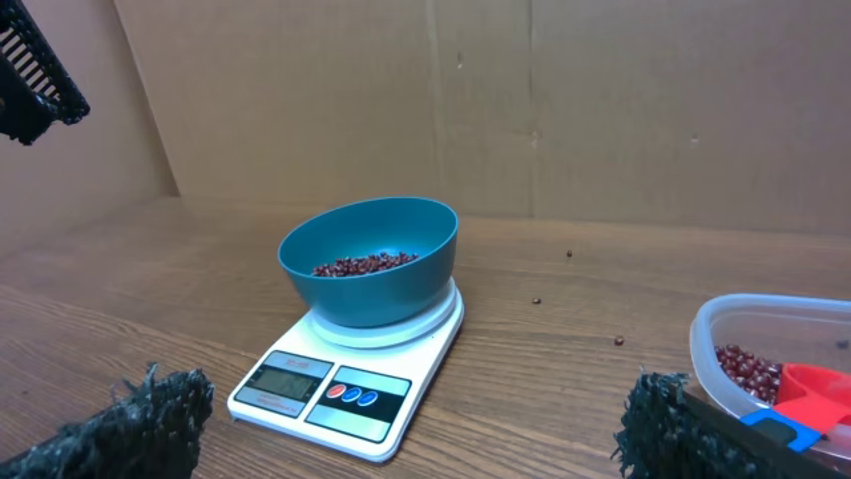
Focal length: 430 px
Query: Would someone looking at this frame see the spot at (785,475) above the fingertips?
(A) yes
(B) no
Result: (B) no
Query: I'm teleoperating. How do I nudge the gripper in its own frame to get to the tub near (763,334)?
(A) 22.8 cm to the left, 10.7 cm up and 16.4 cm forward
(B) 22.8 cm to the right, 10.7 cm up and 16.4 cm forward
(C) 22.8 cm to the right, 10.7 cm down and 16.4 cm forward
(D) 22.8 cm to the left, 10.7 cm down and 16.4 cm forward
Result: (C) 22.8 cm to the right, 10.7 cm down and 16.4 cm forward
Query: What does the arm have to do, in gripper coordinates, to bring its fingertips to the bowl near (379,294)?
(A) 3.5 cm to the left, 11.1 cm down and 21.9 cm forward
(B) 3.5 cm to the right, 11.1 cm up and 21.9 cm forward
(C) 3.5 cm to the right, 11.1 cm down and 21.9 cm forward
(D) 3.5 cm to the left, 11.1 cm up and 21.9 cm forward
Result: (A) 3.5 cm to the left, 11.1 cm down and 21.9 cm forward
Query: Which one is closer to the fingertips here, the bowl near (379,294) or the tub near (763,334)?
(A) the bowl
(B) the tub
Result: (A) the bowl
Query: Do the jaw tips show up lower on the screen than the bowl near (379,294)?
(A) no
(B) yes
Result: (B) yes
